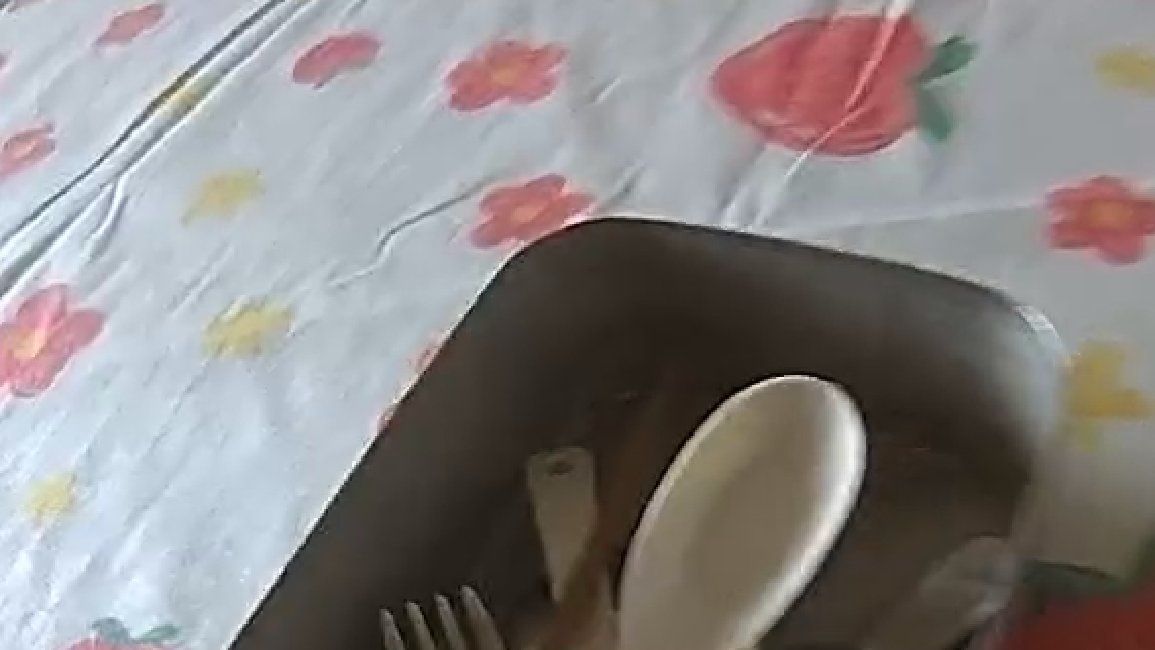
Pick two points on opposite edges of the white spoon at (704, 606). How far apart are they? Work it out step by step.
True span ≈ 3.0 cm
Edge pixels: (626, 554), (758, 642)
Span in pixels = sqrt((758 - 626)^2 + (642 - 554)^2) = 159 px
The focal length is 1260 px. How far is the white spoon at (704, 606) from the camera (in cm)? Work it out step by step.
Depth = focal length * true span / span in pixels = 1260 * 3.0 / 159 = 23.8 cm
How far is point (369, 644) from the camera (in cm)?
24.6
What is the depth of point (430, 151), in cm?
39.6
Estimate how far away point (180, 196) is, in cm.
41.6
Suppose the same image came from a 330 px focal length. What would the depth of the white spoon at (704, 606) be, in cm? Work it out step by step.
Depth = focal length * true span / span in pixels = 330 * 3.0 / 159 = 6.2 cm
